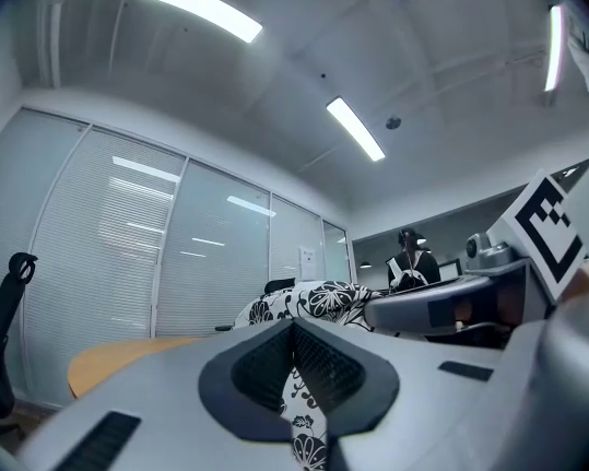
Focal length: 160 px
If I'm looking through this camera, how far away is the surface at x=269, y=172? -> It's roughly 7.2 ft from the lens.
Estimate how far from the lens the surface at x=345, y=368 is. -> Approximately 0.2 ft.
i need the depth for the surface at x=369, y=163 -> The depth is 10.0 ft.
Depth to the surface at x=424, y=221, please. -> Maybe 8.1 ft.
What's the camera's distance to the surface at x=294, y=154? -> Its depth is about 9.1 ft.
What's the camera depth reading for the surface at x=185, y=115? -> It's roughly 4.8 ft from the lens.
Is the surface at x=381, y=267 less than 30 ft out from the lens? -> Yep
